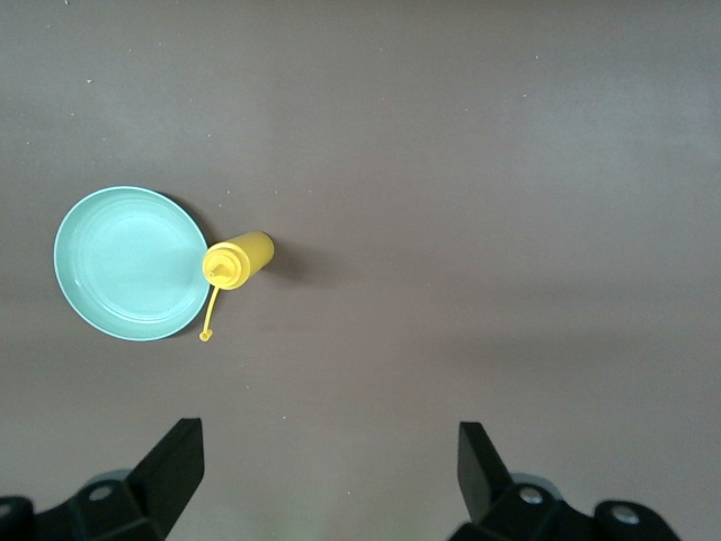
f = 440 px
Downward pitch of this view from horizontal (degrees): 79 deg
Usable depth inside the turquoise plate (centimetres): 1.9 cm
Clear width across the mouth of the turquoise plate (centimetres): 18.5 cm
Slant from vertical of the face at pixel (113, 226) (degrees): 84 deg
